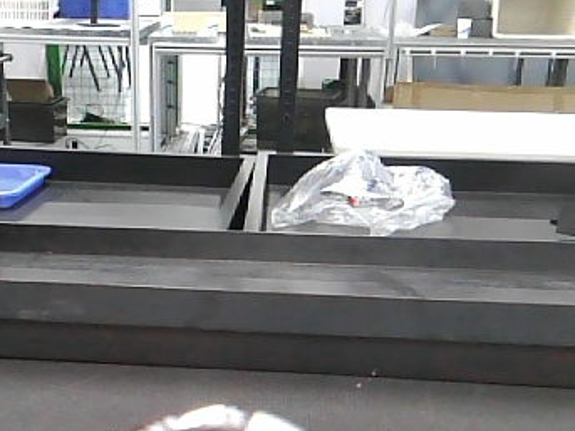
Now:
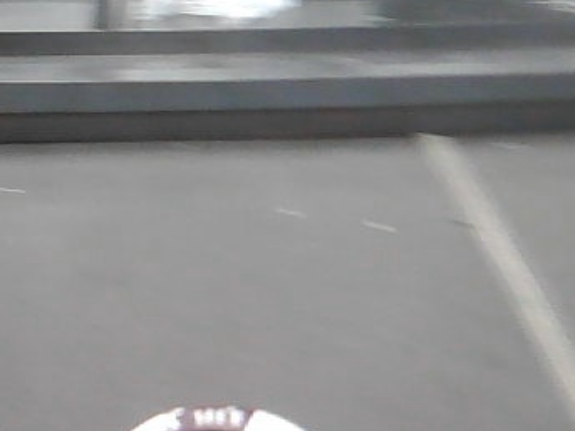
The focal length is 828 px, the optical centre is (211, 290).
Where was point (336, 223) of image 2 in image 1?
out of view
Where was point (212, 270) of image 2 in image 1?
out of view
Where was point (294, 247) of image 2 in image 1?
out of view
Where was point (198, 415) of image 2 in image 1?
moved
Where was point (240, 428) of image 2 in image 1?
moved
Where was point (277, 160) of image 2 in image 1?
[341, 405]
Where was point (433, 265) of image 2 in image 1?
out of view
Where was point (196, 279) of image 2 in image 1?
out of view
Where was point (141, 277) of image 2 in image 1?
out of view
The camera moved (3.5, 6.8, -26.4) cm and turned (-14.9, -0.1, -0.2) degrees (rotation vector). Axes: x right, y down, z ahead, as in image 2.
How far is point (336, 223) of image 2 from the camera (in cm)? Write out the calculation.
In image 1: out of view, so can't triangulate
Depth by eye: about 86.7 cm
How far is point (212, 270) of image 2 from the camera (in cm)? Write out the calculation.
In image 1: out of view, so can't triangulate
Depth by eye: about 79.8 cm
